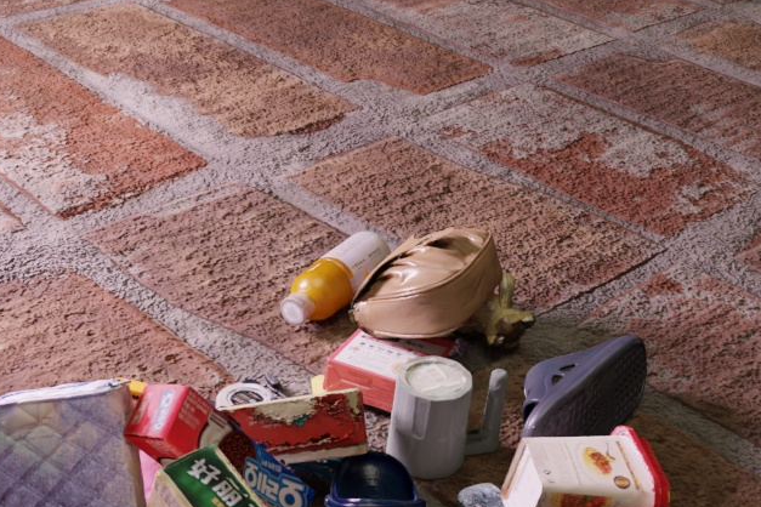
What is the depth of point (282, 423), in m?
1.077
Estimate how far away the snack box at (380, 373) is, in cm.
127.4
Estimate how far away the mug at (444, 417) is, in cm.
116.6
